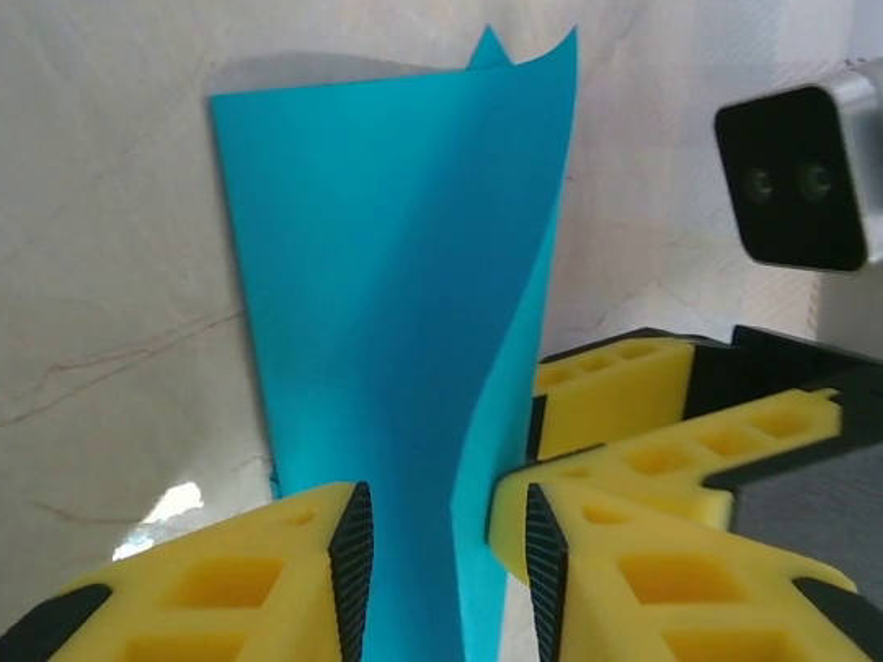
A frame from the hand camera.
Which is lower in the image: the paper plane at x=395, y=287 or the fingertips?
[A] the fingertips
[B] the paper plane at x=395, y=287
[A]
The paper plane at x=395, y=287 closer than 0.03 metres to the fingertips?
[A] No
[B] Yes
[A]
